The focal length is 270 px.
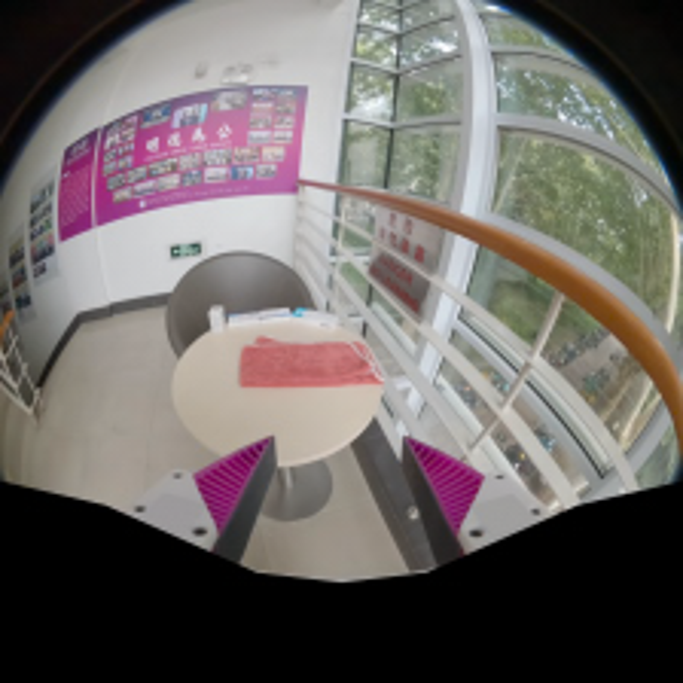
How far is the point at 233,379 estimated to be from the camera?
0.667m

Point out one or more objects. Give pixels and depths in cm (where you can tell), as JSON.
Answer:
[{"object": "round white worktop", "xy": [260, 397], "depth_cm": 63.0}, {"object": "small green sign", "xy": [184, 251], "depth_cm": 219.1}, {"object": "towel", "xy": [309, 364], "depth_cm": 71.6}, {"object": "pale floor", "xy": [92, 413]}, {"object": "orange-brown handrail", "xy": [519, 245], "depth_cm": 40.0}, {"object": "dark grey chair", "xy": [227, 294], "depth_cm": 139.8}]

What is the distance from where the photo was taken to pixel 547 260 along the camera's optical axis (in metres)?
0.350

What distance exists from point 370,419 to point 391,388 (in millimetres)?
413

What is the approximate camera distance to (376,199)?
897 millimetres

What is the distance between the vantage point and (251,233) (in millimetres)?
2348

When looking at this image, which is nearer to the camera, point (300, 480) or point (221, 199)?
point (300, 480)

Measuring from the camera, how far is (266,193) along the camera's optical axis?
7.098 ft

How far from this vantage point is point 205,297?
1.318m

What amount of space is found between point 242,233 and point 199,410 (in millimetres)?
2212

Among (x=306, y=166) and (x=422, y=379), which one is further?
(x=306, y=166)

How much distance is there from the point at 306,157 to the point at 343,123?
1.920ft

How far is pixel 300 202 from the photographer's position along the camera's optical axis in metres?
2.240

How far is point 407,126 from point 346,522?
3.151 m

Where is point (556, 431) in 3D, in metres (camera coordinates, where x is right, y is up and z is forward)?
(1.282, -0.544, 1.119)

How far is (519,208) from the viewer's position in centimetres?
120.9

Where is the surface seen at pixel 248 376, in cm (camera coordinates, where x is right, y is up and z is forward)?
(-23.7, -9.1, 64.5)
